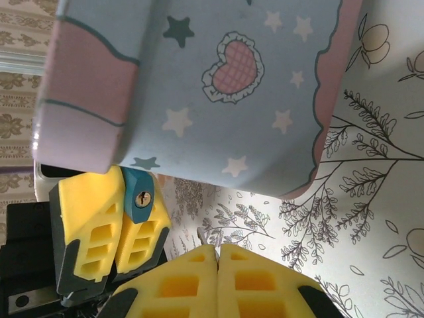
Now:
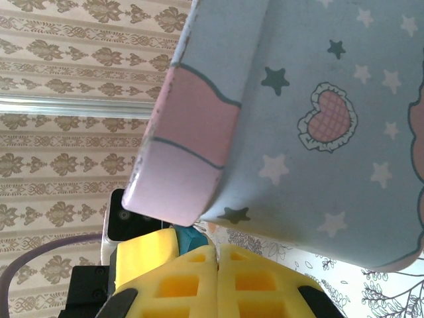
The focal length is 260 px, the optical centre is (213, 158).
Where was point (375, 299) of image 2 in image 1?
[289, 211]
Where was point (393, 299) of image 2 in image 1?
[302, 206]
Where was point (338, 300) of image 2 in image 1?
[261, 220]
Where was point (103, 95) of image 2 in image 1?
hidden
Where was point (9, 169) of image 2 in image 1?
out of view
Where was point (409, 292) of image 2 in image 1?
[314, 196]
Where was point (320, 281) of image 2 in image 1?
[248, 207]
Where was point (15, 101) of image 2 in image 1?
out of view
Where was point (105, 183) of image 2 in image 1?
hidden
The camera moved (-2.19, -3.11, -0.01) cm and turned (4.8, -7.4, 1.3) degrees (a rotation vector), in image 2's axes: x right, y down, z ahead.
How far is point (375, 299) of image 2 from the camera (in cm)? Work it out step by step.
Same point in image 1: (289, 211)
Lens distortion: small
Corrected for the turn = (289, 211) rotated by (-4.8, 7.4, -1.3) degrees = (331, 235)
Disparity in y = 235 - 299 = -64 px
Pixels from centre = 235 - 158 = 77 px
Depth = (focal length * move down - pixels from centre * move ahead) / disparity = (260 * (-3.11) - 77 * (-0.01)) / (-64) = (-808.6 - (-0.77)) / (-64) = -807.83 / (-64) = 12.6 cm
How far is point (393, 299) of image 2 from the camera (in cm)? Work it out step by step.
Same point in image 1: (302, 206)
Lens distortion: small
Corrected for the turn = (302, 206) rotated by (-4.8, 7.4, -1.3) degrees = (345, 230)
Disparity in y = 230 - 299 = -69 px
Pixels from centre = 230 - 158 = 72 px
Depth = (focal length * move down - pixels from centre * move ahead) / disparity = (260 * (-3.11) - 72 * (-0.01)) / (-69) = (-808.6 - (-0.72)) / (-69) = -807.88 / (-69) = 11.7 cm
